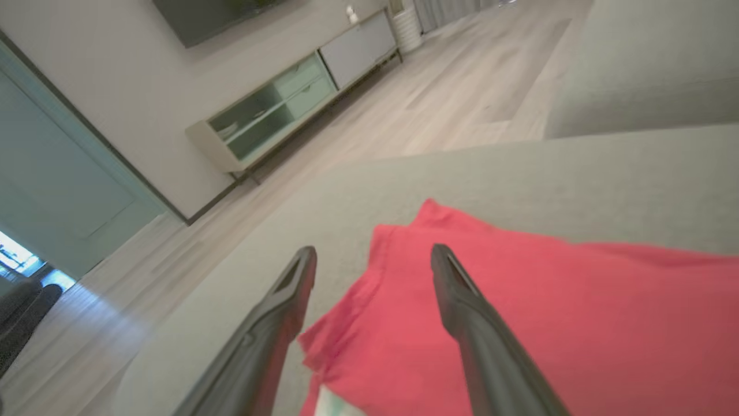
The distance between the camera and the spot at pixel 666,383 comes out to 8 centimetres.
From the look of it, the spot at pixel 583,97 is 40 centimetres from the camera.
From the viewpoint of this photo, the spot at pixel 113,103 is 167 centimetres away.
The z-distance from the camera to the spot at pixel 164,229 is 229 centimetres.
Looking through the camera, the spot at pixel 165,115 is about 186 centimetres away.
Seen from the camera, the spot at pixel 375,137 lies at a depth of 161 centimetres.
The distance between the camera and the spot at pixel 223,361 comes out to 6 centimetres.
